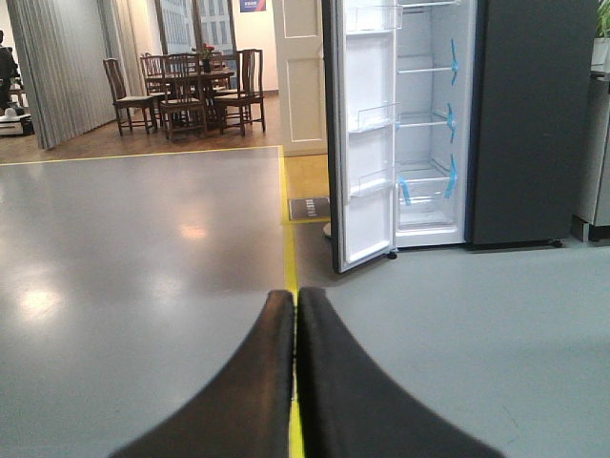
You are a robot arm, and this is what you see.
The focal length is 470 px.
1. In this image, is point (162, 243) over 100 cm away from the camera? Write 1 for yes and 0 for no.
1
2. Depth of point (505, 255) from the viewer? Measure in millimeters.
2213 mm
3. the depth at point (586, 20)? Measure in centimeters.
193.5 cm
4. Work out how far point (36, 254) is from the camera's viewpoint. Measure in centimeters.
265.7 cm
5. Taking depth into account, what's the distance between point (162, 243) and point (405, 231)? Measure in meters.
1.339 m
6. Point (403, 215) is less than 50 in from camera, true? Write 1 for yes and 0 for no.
0
